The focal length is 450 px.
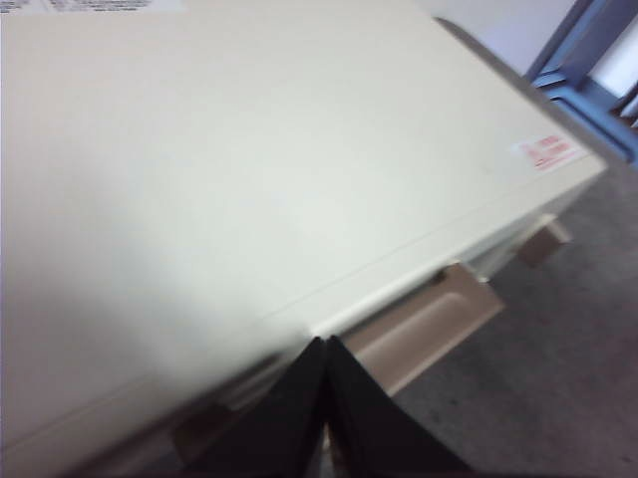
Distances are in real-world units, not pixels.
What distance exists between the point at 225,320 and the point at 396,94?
165 millimetres

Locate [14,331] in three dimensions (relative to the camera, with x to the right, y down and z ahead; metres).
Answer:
(-0.083, 0.024, 0.120)

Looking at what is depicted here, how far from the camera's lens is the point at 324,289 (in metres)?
0.152

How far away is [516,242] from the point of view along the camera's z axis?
28.5 centimetres

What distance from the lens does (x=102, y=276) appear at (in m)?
0.135

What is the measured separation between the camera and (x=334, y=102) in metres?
0.223

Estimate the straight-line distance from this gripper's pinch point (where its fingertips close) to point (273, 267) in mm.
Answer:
39

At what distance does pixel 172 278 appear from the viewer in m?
0.139

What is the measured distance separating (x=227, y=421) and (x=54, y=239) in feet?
0.250

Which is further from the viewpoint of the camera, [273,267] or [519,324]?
[519,324]

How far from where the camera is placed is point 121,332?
0.414 feet

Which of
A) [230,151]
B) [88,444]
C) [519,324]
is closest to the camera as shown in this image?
[88,444]

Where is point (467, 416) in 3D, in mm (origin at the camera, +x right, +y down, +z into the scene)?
(116, 147, 377)

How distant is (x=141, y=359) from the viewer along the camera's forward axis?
123 millimetres

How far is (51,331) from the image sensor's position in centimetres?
12.2

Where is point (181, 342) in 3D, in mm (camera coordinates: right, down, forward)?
(-41, 29, 128)

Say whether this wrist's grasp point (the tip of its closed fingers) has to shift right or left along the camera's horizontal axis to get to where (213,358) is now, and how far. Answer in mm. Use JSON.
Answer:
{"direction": "left", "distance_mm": 33}

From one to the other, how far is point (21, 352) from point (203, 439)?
5.3 cm

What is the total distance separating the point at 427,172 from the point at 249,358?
122 mm

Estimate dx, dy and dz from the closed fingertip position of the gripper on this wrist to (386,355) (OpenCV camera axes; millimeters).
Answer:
(20, 11, 35)

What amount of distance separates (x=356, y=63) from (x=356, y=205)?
0.364 feet

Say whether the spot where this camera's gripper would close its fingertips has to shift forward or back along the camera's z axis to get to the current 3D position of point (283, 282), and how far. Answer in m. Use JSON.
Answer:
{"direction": "forward", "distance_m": 0.026}

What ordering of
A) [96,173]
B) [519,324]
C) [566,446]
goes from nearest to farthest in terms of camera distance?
[96,173]
[566,446]
[519,324]

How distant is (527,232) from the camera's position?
0.279 m

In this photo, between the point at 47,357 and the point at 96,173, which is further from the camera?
the point at 96,173

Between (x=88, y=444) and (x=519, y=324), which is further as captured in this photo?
(x=519, y=324)

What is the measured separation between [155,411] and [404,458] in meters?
0.078
